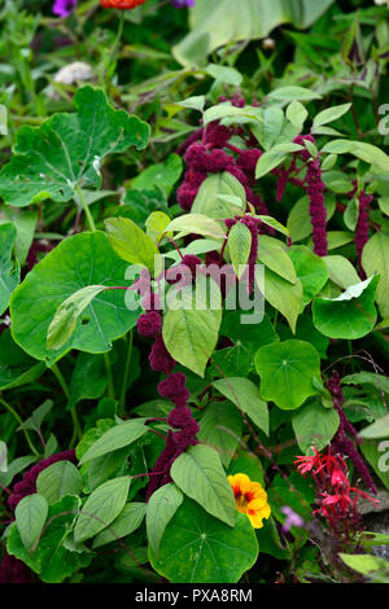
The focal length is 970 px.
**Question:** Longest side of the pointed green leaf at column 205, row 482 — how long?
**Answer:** It measures roughly 0.081 m.

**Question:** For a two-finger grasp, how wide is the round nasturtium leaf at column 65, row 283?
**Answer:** 0.139 m wide.

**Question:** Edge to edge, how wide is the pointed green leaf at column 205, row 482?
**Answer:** I'd say 0.041 m.

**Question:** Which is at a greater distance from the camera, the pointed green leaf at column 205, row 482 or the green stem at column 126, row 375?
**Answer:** the green stem

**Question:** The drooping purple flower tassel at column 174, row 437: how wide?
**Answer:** Around 0.025 m across.

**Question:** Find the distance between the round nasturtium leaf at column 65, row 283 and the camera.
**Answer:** Depth: 1.035 m.

